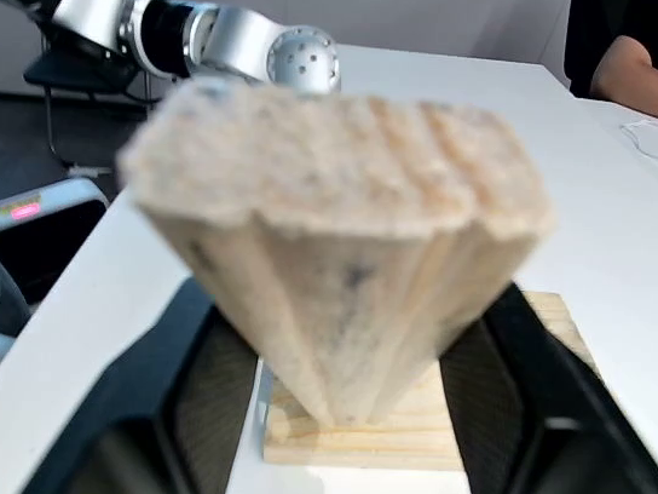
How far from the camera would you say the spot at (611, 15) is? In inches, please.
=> The spot at (611, 15) appears at a camera distance of 31.1 inches.
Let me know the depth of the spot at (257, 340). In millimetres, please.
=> From the lens, the spot at (257, 340) is about 68 millimetres away.
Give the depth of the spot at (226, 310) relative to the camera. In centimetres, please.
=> The depth of the spot at (226, 310) is 6.3 centimetres.
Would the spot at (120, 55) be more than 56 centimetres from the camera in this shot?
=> No
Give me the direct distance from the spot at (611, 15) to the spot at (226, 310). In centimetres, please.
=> From the spot at (611, 15) to the spot at (226, 310) it is 109.6 centimetres.
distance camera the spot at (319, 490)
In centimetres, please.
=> In camera coordinates, the spot at (319, 490) has a depth of 20.4 centimetres.
